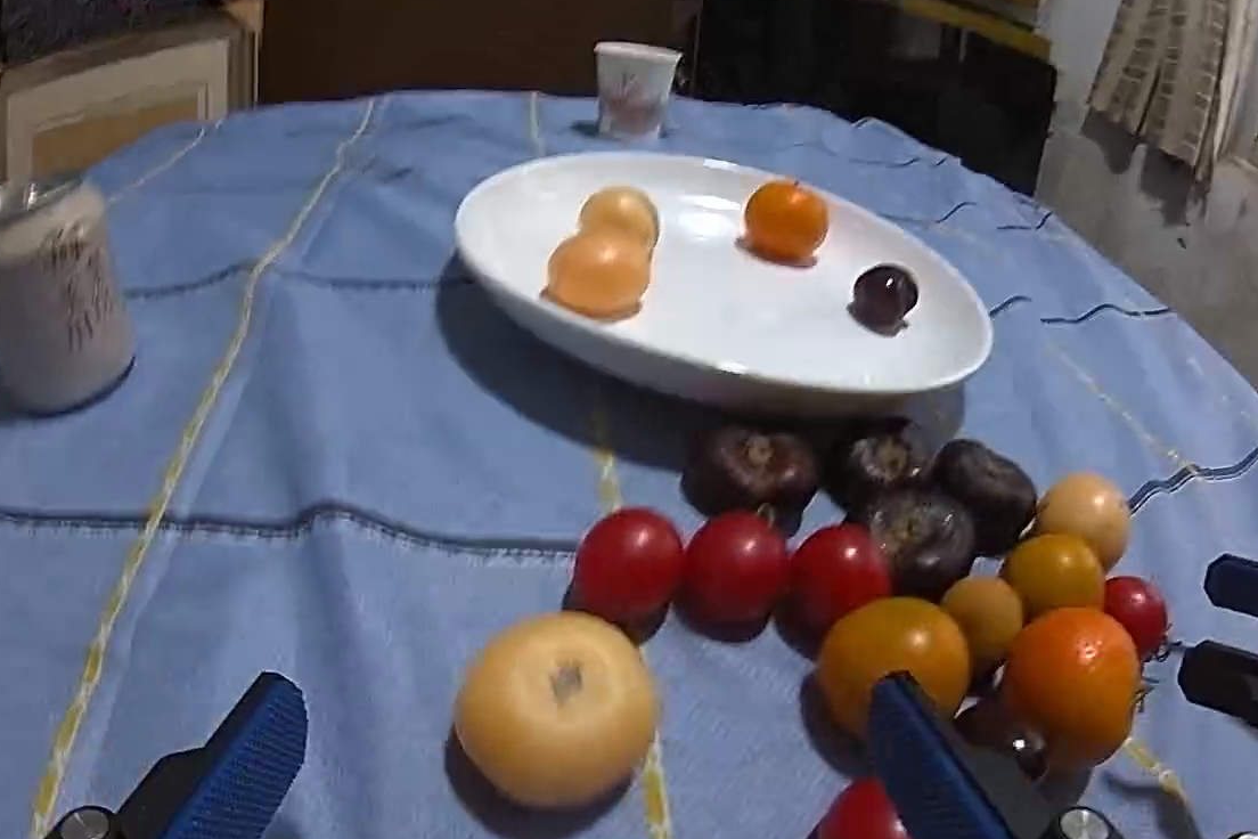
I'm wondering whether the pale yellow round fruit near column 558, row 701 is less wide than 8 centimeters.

yep

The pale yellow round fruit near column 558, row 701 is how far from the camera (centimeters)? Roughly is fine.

Its depth is about 14 centimeters.

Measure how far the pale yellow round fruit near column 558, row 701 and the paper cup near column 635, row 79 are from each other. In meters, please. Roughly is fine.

Close to 0.53 meters.

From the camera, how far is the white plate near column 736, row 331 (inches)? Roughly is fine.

Its depth is about 12 inches.

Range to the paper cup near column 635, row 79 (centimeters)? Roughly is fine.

It's about 51 centimeters away.

